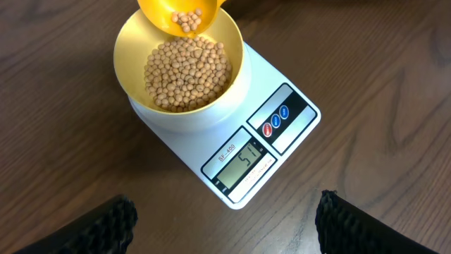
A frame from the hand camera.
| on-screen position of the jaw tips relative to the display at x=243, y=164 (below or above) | below |
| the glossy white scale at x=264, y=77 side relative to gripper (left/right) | right |
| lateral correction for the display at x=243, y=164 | right |
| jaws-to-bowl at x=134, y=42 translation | 0.092 meters left, 0.048 meters up, 0.170 meters forward |
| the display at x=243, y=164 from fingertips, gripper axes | 0.018 meters right, 0.073 meters down, 0.136 meters forward |
